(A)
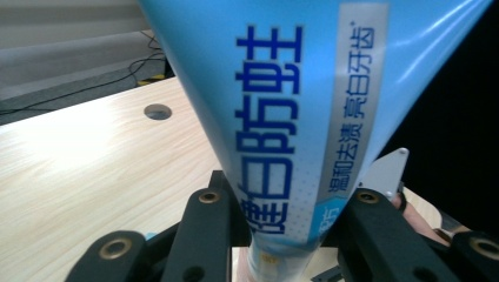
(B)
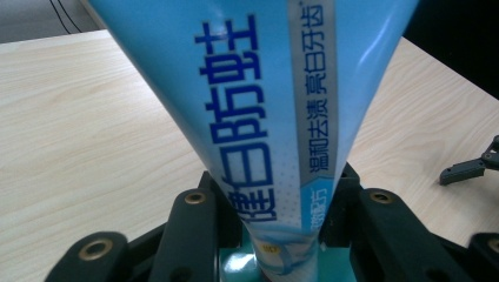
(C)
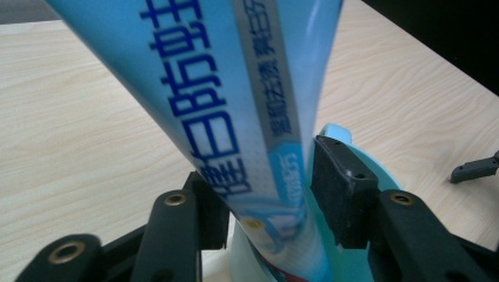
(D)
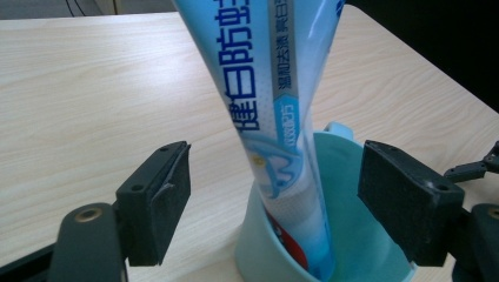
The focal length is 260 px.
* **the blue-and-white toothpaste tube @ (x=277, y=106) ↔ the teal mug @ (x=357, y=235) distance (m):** 0.127
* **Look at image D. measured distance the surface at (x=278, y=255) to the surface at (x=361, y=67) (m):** 0.390
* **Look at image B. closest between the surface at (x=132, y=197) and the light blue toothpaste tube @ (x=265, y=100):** light blue toothpaste tube @ (x=265, y=100)
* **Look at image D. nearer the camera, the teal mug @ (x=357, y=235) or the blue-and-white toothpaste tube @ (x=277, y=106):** blue-and-white toothpaste tube
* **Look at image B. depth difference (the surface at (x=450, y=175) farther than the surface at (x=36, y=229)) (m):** 0.081
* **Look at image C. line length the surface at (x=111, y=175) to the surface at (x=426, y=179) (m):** 0.314
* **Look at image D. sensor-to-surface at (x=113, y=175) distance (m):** 0.211
